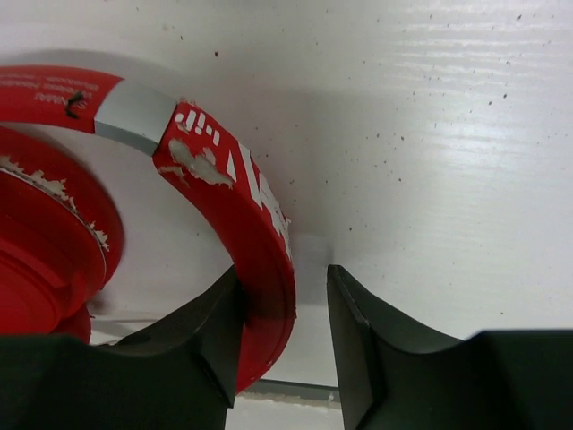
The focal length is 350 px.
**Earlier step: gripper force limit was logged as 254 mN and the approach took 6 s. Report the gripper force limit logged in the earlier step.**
The logged gripper force limit was 254 mN.

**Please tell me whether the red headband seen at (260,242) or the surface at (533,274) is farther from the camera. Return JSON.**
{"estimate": "surface at (533,274)"}

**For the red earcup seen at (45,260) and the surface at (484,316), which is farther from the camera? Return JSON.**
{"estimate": "surface at (484,316)"}

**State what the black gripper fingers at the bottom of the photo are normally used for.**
They are normally used for grasping and holding objects.

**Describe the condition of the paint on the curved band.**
The paint is worn, with pale patches where it has scraped away.

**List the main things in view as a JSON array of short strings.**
["curved band", "rounded part at the left edge", "gripper fingers", "pale surface", "grey strip"]

